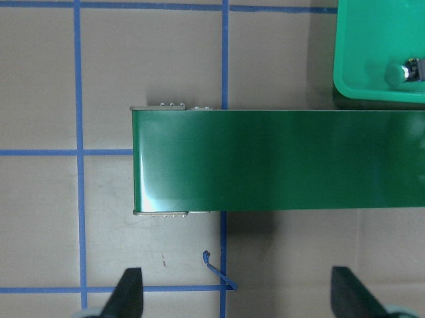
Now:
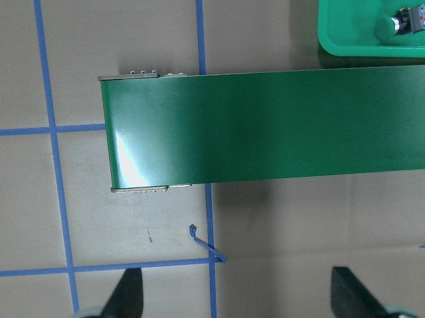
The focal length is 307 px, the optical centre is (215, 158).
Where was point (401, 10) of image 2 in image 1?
[410, 60]
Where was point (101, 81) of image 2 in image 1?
[133, 111]
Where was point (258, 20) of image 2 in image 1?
[278, 62]
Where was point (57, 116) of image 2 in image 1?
[85, 140]
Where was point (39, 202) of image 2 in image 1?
[60, 221]
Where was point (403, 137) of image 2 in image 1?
[412, 177]
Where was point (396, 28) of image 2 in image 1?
[406, 76]
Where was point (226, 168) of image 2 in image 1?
[244, 198]
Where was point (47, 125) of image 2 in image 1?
[75, 148]
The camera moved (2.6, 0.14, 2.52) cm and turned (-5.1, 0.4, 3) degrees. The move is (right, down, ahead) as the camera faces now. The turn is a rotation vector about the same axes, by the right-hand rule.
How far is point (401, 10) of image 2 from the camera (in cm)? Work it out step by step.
Match in image 1: (410, 60)
Lens distortion: small
Corrected for the turn = (410, 60) rotated by (5.1, -0.4, -3) degrees = (407, 19)
Shift in y = 19 - 10 = 9 px, too small to triangulate
Depth ≈ 46.5 cm
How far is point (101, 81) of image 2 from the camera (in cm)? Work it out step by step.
Match in image 1: (133, 111)
Lens distortion: small
Corrected for the turn = (133, 111) rotated by (5.1, -0.4, -3) degrees = (126, 87)
Shift in x = 126 - 101 = 25 px
Pixels from centre = 126 - 215 = -89 px
Depth = (focal length · move right - pixels from centre · move ahead) / shift = (307 · 2.6 - (-89) · 2.52) / 25 = (798.2 - (-224.28)) / 25 = 1022.48 / 25 = 40.9 cm
